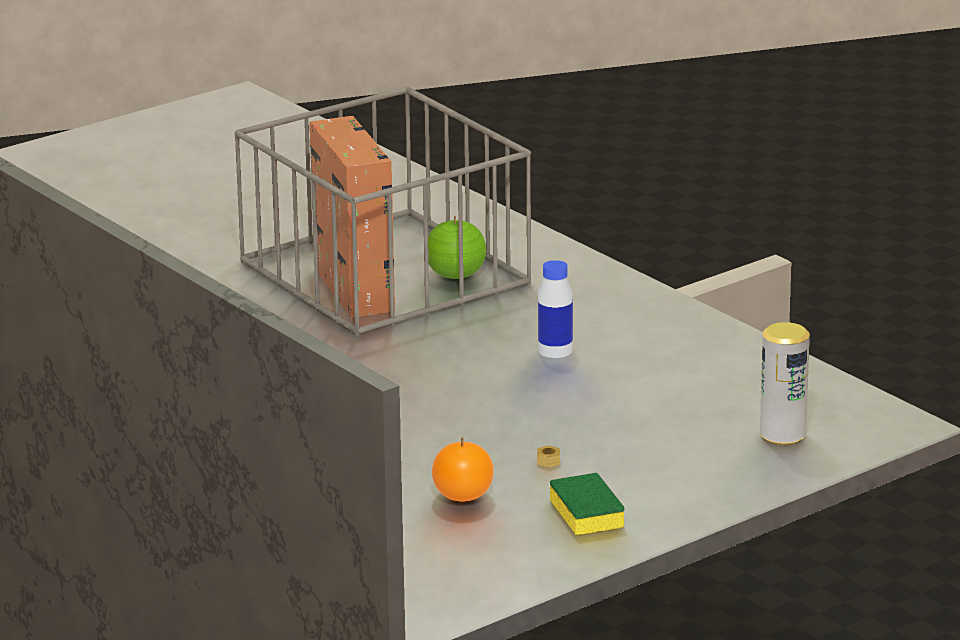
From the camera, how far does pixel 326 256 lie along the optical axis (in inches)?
162.22

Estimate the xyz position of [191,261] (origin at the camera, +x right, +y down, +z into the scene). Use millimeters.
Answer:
(-374, -76, 4215)

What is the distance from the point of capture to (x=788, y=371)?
3.683m

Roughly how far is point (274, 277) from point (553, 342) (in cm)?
41.8

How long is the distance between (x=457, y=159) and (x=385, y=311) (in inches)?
105.88

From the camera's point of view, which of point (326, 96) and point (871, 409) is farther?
point (326, 96)

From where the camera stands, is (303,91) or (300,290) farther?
(303,91)

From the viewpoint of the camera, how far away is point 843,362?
5.839 m

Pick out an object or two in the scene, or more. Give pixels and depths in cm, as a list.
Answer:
- nut (548, 456): 367.8 cm
- can (784, 383): 369.0 cm

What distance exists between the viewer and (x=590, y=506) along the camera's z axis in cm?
354.3

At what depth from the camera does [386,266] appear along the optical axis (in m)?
4.037

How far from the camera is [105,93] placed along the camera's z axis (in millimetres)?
6898

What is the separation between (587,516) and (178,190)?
111.5cm

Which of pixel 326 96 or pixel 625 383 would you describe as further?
pixel 326 96

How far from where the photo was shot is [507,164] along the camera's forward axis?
4.109 m

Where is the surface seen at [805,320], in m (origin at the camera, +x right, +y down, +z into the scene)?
(0.601, 0.001, 6.002)

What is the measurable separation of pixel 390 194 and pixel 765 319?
1.675 meters

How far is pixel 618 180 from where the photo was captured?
21.719 feet
